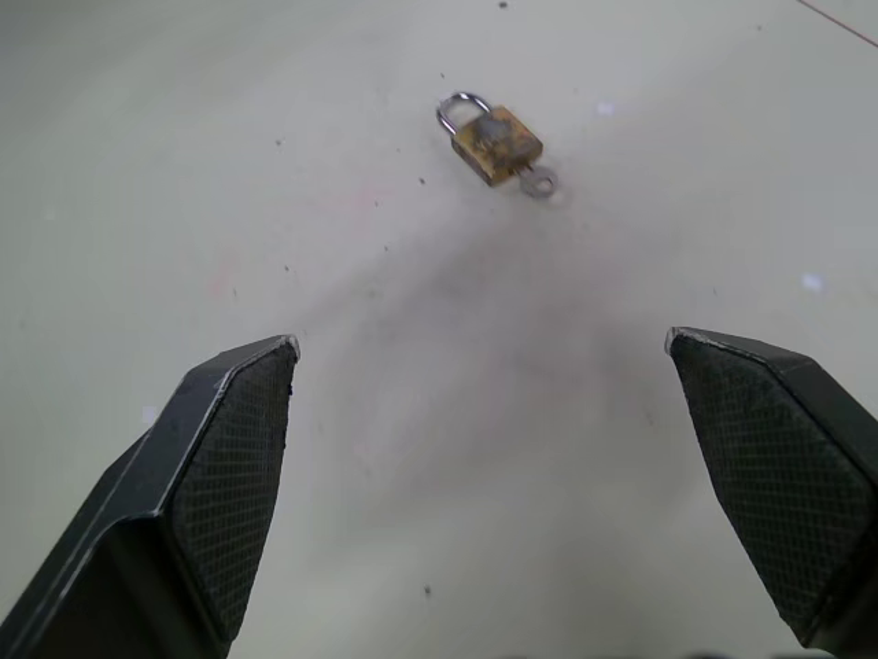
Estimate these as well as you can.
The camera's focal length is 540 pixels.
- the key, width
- 0.014 m
